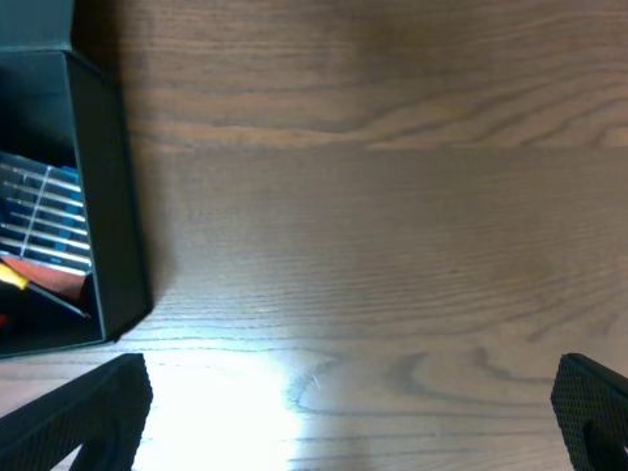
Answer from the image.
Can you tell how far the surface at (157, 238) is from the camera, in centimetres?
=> approx. 35.2 cm
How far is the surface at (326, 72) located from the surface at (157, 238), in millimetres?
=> approx. 193 mm
